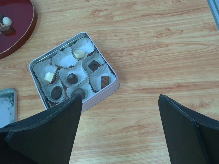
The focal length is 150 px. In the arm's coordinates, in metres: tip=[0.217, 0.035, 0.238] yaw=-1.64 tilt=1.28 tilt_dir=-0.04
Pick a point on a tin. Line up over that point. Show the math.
Tin: at (103, 97)
Going straight down, the gripper lands at: (130, 125)
Error right in the image ≈ -0.066 m
Error up in the image ≈ 0.068 m
Image right, in the arm's axes = (cos(yaw), sin(yaw)) = (cos(-1.64), sin(-1.64)) = (-0.069, -0.998)
Image up, in the arm's axes = (-sin(yaw), cos(yaw)) = (0.998, -0.069)
Move = error right × image right + error up × image up = -0.066 × (-0.069, -0.998) + 0.068 × (0.998, -0.069) = (0.072, 0.061) m
Target = tip + move = (0.217, 0.035) + (0.072, 0.061) = (0.289, 0.096) m
Length of the move = √(0.072² + 0.061²) = 0.094 m
Lined up before moving (within 0.02 m)? 0.094 ≥ 0.02, so no
